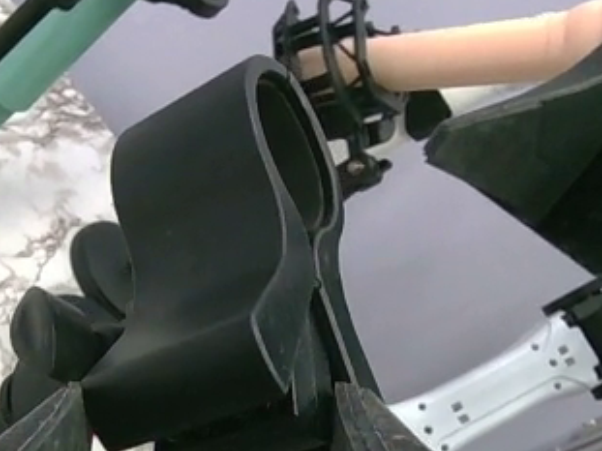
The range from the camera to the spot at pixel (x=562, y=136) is 297 mm.
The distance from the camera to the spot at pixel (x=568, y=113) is 292 mm.
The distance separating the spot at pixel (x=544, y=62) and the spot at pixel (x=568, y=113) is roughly 146 mm.
